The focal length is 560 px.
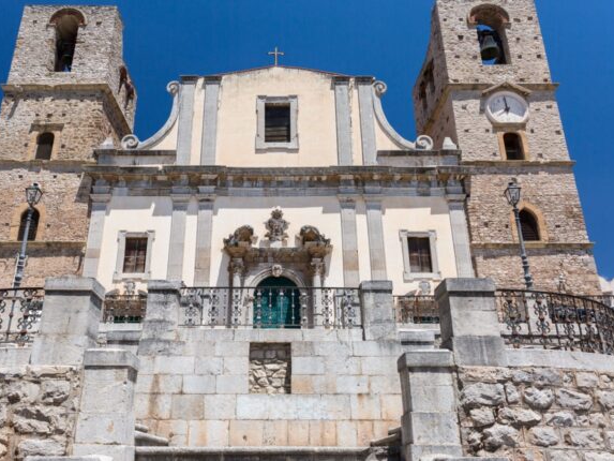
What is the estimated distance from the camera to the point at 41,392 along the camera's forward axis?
6489 mm

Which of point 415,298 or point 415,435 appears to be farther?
point 415,298

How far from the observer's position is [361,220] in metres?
18.4

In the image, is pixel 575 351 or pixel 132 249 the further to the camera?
pixel 132 249

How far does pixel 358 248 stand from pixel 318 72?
7183 mm

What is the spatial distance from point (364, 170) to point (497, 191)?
6.70 meters

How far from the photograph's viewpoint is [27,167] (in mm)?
21934

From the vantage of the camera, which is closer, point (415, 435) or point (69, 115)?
point (415, 435)

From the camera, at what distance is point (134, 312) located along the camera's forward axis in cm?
1661

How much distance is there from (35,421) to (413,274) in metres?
13.0

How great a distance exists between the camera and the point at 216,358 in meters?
8.48

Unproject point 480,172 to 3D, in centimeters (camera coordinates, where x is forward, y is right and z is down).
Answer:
(2277, 688, -232)

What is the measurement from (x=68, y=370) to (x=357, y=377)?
411 centimetres

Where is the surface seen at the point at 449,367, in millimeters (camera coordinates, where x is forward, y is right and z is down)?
(6679, 1660, 1597)

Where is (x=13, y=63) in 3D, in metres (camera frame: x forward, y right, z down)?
(24.33, -13.05, -7.41)

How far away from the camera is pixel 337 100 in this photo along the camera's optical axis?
66.6ft

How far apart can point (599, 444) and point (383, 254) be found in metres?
11.1

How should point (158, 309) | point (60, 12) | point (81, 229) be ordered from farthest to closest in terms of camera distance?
point (60, 12)
point (81, 229)
point (158, 309)

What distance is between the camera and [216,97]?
20.3 metres

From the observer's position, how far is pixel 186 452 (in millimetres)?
6695

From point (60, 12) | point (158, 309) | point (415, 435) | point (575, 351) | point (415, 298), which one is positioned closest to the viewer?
point (415, 435)

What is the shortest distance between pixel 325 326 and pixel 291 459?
3209 mm

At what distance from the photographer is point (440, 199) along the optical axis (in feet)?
61.7
